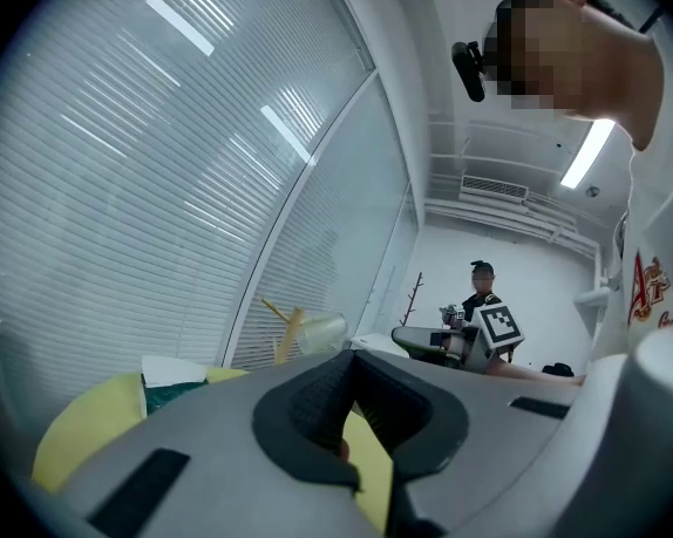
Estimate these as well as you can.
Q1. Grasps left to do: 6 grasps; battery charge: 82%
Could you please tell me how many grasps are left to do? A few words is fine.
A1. 6 grasps

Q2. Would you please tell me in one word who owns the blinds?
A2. Unknown

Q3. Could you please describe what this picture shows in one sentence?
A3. A wide-angle view from a gripper shows a white room with blinds along one side, a person close by on the right, and another person in the background near a block with a black-and-white pattern.

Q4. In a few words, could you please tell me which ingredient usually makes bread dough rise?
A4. Yeast

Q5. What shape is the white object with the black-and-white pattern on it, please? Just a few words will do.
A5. Like a cube

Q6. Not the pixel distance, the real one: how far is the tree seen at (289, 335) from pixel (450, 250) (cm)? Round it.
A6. 267

